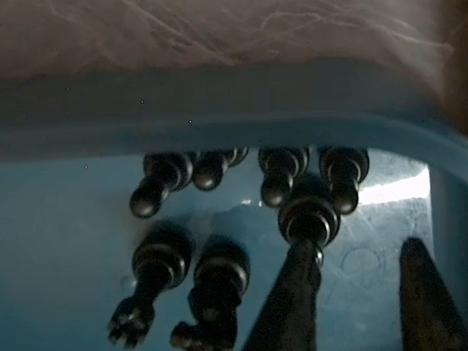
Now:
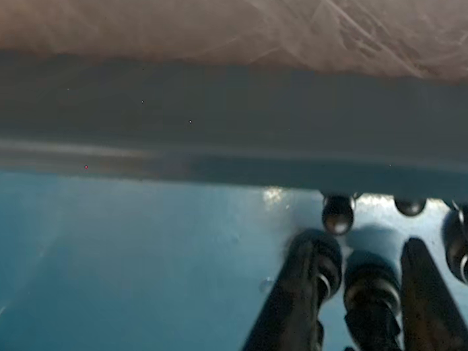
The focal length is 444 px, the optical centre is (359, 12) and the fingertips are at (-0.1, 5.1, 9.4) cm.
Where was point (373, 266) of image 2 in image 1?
[220, 246]
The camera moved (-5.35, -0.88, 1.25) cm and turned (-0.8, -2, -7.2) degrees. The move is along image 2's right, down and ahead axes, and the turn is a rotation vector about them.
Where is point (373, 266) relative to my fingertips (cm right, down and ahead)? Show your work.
Match in image 1: (220, 246)
Lens distortion: small
With the camera's turn undone = (220, 246) rotated by (0.8, 2, 7.2) degrees = (210, 218)
Parallax in x = 210 - 373 = -163 px
Pixels from centre = 210 - 359 = -149 px
Depth = (focal length · move right - pixels from centre · move ahead) / parallax = (444 · (-5.35) - (-149) · 1.25) / (-163) = (-2375.4 - (-186.25)) / (-163) = -2189.15 / (-163) = 13.4 cm
Right of the camera ≈ 0.5 cm
Down from the camera ≈ 7.2 cm
Offset = (right, down, depth) - fingertips = (0.5, 7.2, 13.4) - (-0.1, 5.1, 9.4) = (0.6, 2.1, 4.0) cm
If I closed now, would that point be between the fingertips? no
